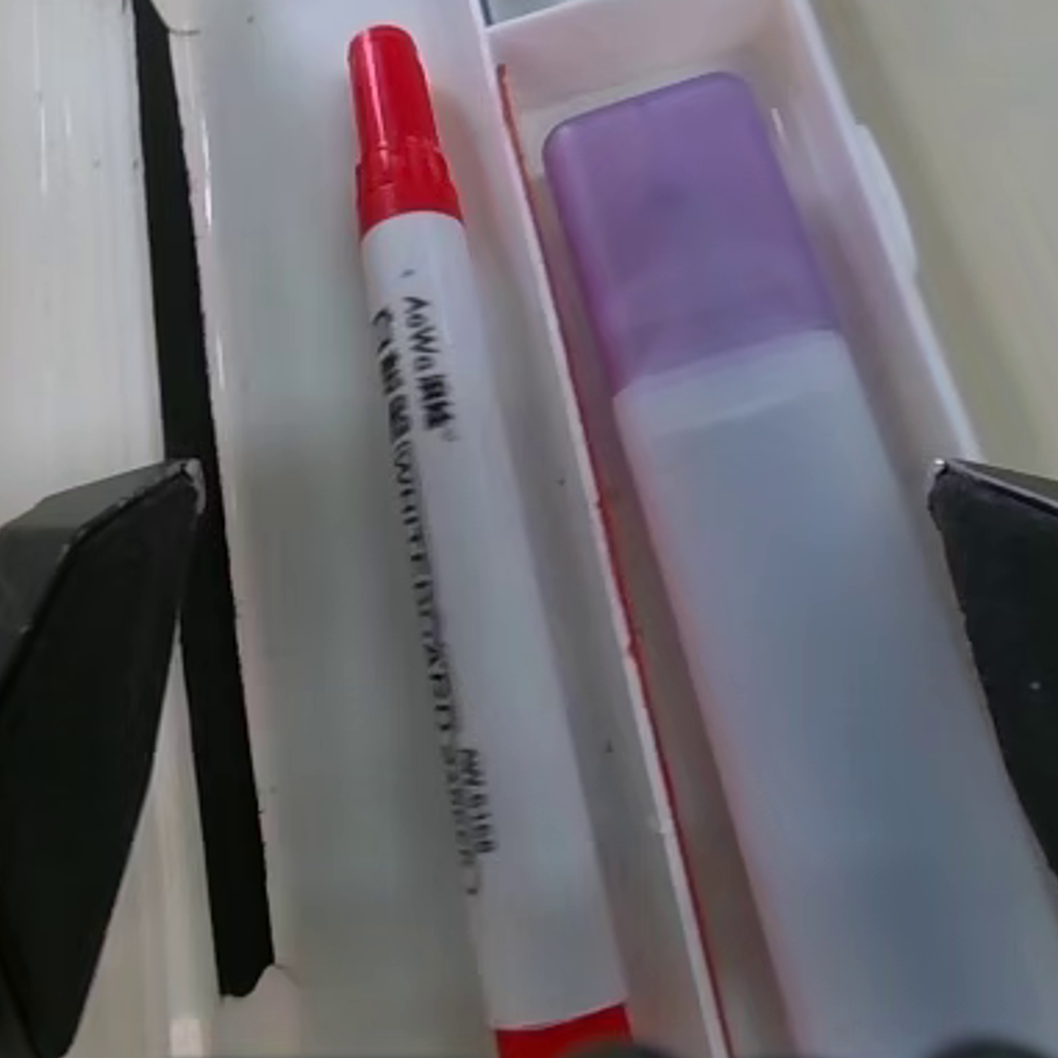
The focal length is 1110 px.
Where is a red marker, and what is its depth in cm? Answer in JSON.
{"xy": [548, 962], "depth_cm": 11.3}
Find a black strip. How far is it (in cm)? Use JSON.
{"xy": [184, 429], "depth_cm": 14.5}
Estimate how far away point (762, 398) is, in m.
0.122
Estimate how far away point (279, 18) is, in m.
0.168
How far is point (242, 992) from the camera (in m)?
0.124
